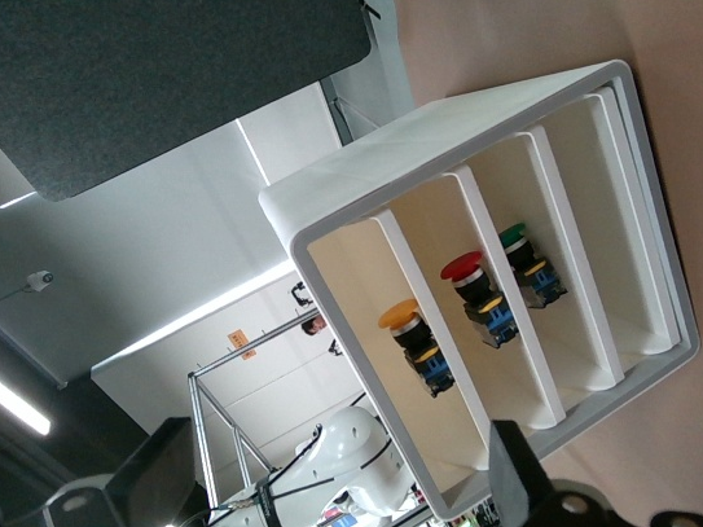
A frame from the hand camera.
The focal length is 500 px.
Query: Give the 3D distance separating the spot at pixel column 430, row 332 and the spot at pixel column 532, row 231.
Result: about 0.142 metres
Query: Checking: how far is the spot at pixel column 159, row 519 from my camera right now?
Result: about 0.130 metres
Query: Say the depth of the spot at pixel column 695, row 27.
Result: about 0.310 metres
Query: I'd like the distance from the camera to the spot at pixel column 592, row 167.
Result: about 0.422 metres
